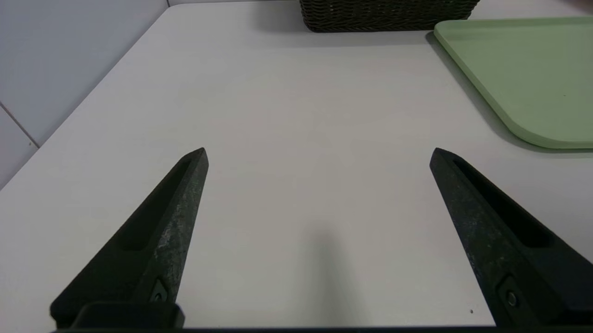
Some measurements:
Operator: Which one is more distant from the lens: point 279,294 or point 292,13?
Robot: point 292,13
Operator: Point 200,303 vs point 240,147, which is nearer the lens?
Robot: point 200,303
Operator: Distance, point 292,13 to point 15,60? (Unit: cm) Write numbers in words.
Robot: thirty-seven centimetres
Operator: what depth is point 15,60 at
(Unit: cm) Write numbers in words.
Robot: twenty-seven centimetres
